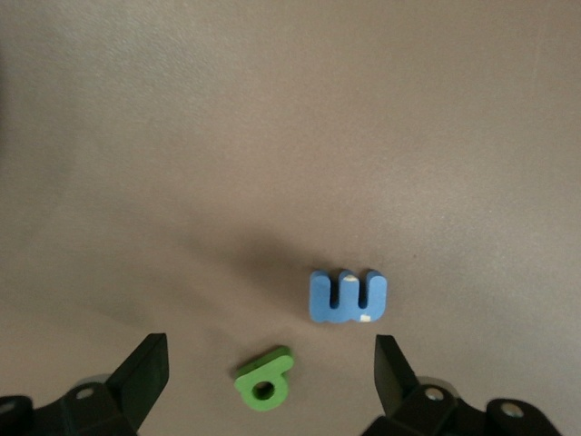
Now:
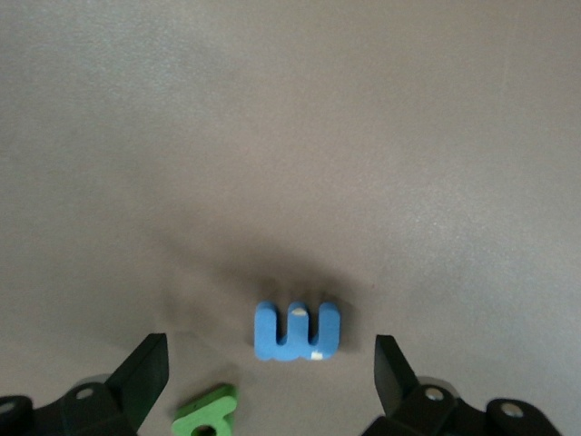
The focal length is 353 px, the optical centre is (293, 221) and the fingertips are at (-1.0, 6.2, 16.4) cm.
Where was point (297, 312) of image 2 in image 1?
[348, 278]
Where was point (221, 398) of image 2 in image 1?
[278, 357]
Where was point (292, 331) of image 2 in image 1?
[344, 297]
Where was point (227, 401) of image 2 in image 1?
[284, 359]
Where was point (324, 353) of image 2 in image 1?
[372, 316]
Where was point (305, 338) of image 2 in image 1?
[355, 302]
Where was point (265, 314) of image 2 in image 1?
[319, 282]
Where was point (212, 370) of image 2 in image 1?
[270, 332]
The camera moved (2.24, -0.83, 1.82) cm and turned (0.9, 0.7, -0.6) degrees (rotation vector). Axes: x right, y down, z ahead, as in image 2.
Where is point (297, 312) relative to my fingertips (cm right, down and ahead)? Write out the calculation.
In image 1: (348, 278)
Lens distortion: small
Without the rotation = (348, 278) rotated by (-0.9, -0.7, 0.6) degrees = (343, 284)
Disparity in x = 343 − 297 = 46 px
Pixels from centre = 343 − 293 = 50 px
Depth = (focal length × move right − pixels from centre × move ahead) ÷ disparity = (353 × 2.24 − 50 × 1.82) ÷ 46 = (790.72 − 91) ÷ 46 = 699.72 ÷ 46 = 15.2 cm
Right of the camera = (x − centre x) × depth ÷ focal length = (297 − 293) × 15.2 ÷ 353 = 0.2 cm
Down from the camera = (y − centre y) × depth ÷ focal length = (312 − 221) × 15.2 ÷ 353 = 3.9 cm
From the fingertips = (right, down, depth) − fingertips = (0.2, 3.9, 15.2) − (-1.0, 6.2, 16.4) = (1.2, -2.3, -1.2) cm
If I closed now, would that point be between the fingertips? no
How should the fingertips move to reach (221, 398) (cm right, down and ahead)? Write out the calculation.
In image 1: (278, 357)
Lens distortion: small
Without the rotation = (278, 357) rotated by (-0.9, -0.7, 0.6) degrees = (272, 363)
Disparity in x = 272 − 221 = 51 px
Pixels from centre = 272 − 293 = -21 px
Depth = (focal length × move right − pixels from centre × move ahead) ÷ disparity = (353 × 2.24 − (-21) × 1.82) ÷ 51 = (790.72 − (-38.22)) ÷ 51 = 828.94 ÷ 51 = 16.3 cm
Right of the camera = (x − centre x) × depth ÷ focal length = (221 − 293) × 16.3 ÷ 353 = -3.3 cm
Down from the camera = (y − centre y) × depth ÷ focal length = (398 − 221) × 16.3 ÷ 353 = 8.2 cm
From the fingertips = (right, down, depth) − fingertips = (-3.3, 8.2, 16.3) − (-1.0, 6.2, 16.4) = (-2.3, 2.0, -0.1) cm
If I closed now, would that point be between the fingertips? no
